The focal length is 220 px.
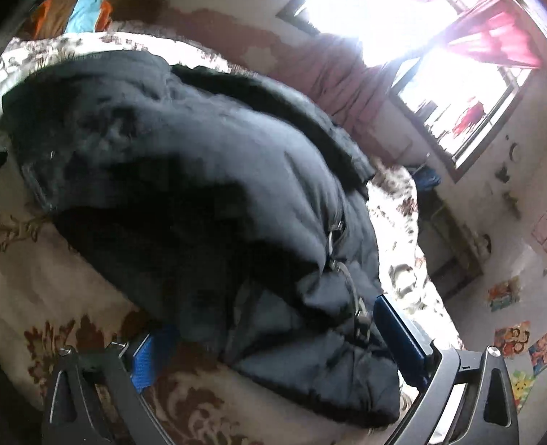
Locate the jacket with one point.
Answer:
[191,191]

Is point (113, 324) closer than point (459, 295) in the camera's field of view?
Yes

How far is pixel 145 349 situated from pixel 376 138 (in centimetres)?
155.6

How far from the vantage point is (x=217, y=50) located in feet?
3.659

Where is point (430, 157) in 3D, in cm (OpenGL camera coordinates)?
(114.1, 49.2, -128.3)

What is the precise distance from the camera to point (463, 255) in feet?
4.067

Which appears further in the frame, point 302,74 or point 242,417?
point 302,74

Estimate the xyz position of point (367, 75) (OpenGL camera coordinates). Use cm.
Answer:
(56.4, 91.6, -106.8)

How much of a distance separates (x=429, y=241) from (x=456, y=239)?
0.239 metres

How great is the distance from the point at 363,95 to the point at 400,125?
0.340 metres

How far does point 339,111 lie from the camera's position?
120.6 cm

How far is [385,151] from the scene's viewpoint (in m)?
1.331

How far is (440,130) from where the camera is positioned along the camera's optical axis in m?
1.232

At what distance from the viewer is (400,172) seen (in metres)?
1.155

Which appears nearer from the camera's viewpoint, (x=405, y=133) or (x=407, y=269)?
(x=407, y=269)

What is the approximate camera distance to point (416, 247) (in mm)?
818

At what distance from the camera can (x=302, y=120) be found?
10.06 inches

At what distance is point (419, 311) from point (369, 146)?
122.7 cm
